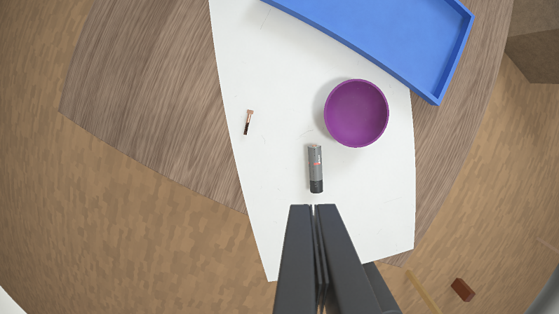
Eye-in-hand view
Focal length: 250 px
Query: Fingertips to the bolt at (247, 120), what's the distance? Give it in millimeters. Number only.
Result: 234
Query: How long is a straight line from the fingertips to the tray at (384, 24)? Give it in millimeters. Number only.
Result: 315
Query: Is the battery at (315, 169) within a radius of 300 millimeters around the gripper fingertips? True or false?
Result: true
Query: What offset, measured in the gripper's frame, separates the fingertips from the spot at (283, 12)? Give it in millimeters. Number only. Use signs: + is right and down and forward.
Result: (-18, -122, +264)
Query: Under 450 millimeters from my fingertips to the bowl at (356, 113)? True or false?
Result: true
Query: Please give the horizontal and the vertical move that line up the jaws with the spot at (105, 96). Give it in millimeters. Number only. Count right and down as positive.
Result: (-302, -28)
